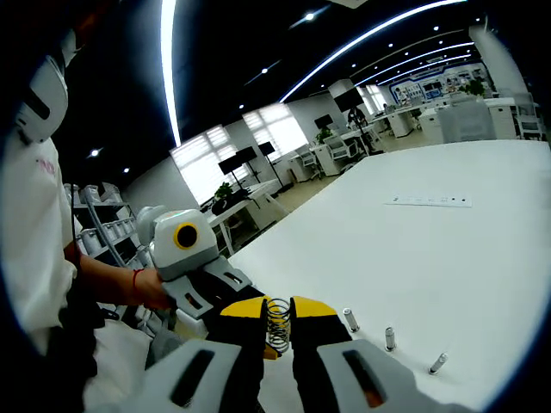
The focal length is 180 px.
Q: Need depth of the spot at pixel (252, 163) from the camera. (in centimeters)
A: 475
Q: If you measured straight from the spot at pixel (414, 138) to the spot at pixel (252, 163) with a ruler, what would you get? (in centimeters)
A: 445
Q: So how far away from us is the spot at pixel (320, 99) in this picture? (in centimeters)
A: 548
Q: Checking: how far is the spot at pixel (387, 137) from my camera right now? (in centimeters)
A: 486
